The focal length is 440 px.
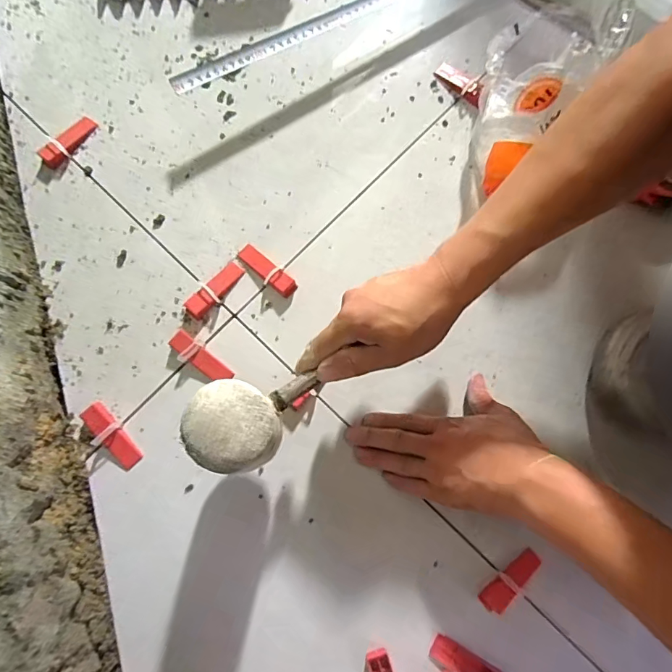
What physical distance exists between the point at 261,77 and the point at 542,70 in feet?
1.025

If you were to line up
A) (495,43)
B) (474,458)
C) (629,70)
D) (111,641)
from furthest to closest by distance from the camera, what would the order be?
1. (495,43)
2. (111,641)
3. (474,458)
4. (629,70)

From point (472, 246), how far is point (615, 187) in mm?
101

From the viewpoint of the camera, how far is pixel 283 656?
416mm

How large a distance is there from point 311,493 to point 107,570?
0.208 meters

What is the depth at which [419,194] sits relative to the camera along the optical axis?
503 mm

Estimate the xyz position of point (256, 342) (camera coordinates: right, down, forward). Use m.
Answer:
(-0.085, 0.007, 0.470)

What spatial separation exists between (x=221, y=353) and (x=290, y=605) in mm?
257

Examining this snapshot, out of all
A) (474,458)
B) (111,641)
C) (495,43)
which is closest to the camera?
(474,458)

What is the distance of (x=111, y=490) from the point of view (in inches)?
17.14

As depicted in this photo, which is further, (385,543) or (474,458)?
(385,543)

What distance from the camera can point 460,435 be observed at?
39.2 cm

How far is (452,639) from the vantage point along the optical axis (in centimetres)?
41.4

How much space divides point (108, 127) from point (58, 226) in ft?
0.434

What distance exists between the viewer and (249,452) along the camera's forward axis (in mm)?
307

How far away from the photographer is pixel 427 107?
1.731 feet

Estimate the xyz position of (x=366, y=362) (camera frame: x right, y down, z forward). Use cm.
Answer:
(2.4, 2.1, 34.6)

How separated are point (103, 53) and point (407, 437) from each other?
574 millimetres

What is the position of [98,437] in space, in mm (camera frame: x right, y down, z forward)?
(-238, 102, 440)

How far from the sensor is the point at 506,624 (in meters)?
0.411

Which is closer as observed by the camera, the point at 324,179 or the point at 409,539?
the point at 409,539

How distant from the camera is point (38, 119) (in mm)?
512

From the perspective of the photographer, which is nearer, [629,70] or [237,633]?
[629,70]
